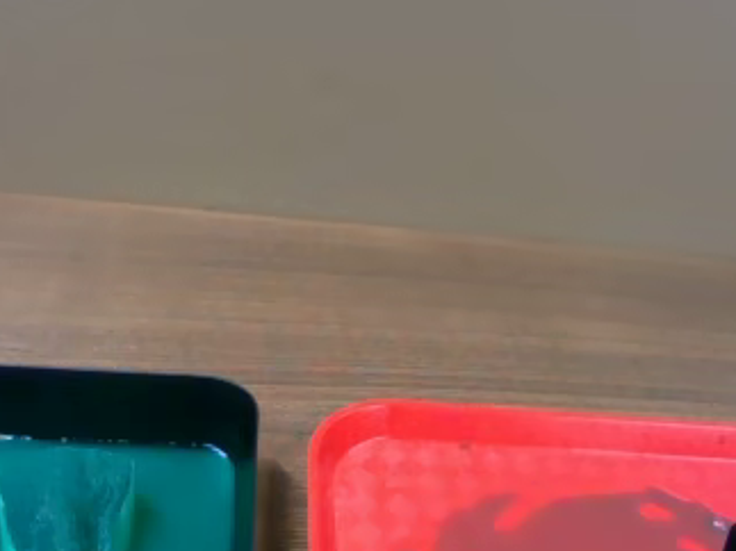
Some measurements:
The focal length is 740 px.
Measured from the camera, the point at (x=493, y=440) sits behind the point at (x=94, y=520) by 9.6cm.
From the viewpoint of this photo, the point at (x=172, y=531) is 30.1cm away.
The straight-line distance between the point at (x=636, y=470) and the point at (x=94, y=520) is 26.7cm.
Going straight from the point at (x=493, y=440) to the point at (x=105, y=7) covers 39.9cm.
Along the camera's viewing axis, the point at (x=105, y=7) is 52.6cm out.
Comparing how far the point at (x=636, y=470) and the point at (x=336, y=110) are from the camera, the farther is the point at (x=336, y=110).
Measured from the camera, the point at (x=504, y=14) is 55.8cm away.
